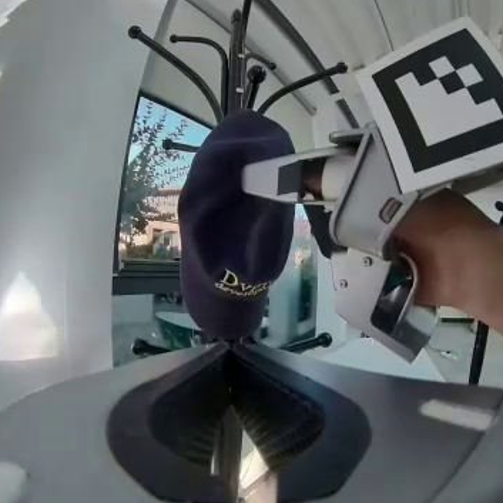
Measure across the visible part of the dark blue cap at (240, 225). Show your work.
Real span ~ 10.8 cm
Endpoints: (180, 225), (292, 225)
Apparent span = 292 - 180 = 112 px
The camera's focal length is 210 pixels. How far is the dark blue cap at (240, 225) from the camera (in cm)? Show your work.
Distance from the camera = focal length * real span / apparent span = 210 * 10.8 / 112 = 20.2 cm
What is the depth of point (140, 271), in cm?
71.2
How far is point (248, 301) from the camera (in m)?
0.233
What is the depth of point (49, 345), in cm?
30.6
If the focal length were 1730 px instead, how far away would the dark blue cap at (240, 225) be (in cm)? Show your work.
Distance from the camera = focal length * real span / apparent span = 1730 * 10.8 / 112 = 166.8 cm
